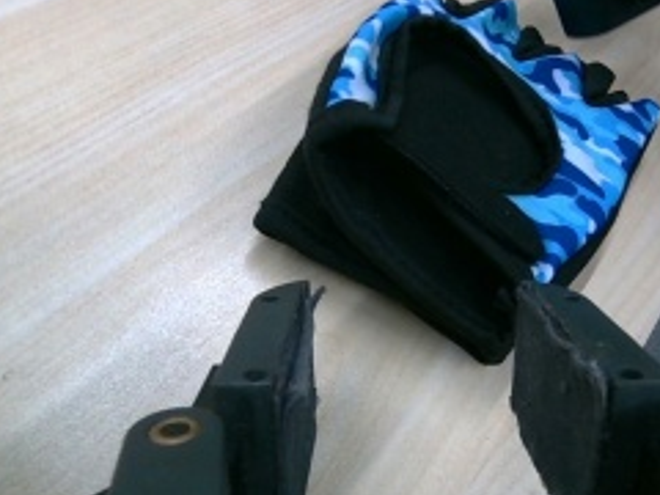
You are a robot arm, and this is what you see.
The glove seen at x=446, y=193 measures 7.9 cm across.
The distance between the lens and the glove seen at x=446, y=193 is 13.4 cm.
